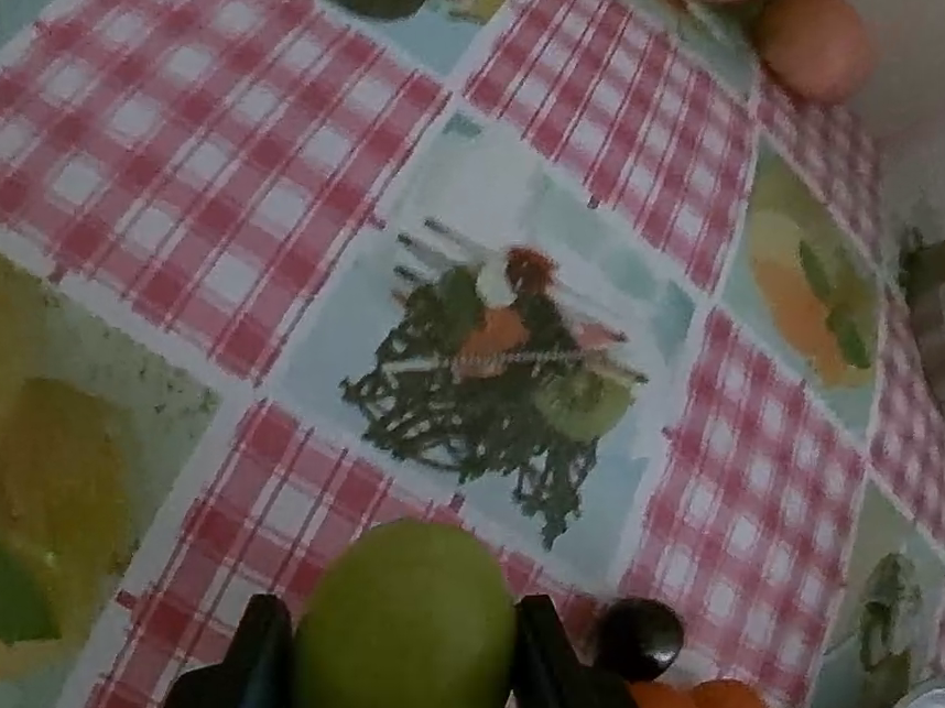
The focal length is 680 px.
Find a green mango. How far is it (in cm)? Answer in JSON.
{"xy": [408, 630], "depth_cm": 9.9}
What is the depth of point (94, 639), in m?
0.146
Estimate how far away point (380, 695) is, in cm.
9.8
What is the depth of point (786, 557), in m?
0.232
